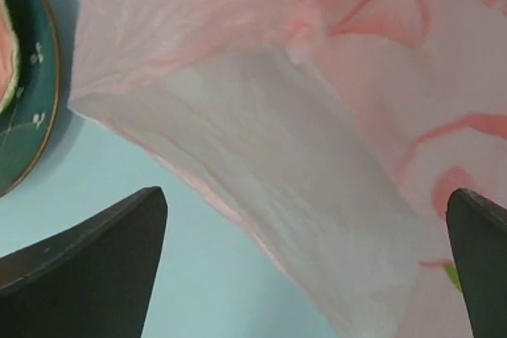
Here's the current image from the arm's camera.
Q: How much does the wrist need to advance for the fingertips to be even with the bag at (317, 201)? Measure in mm.
A: Roughly 77 mm.
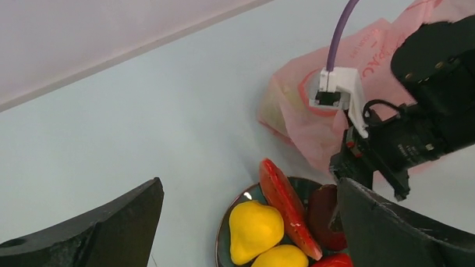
Q: How much does the wrist need to advance for the fingertips to be even with the watermelon slice at (288, 204)? Measure in mm.
A: Roughly 121 mm.
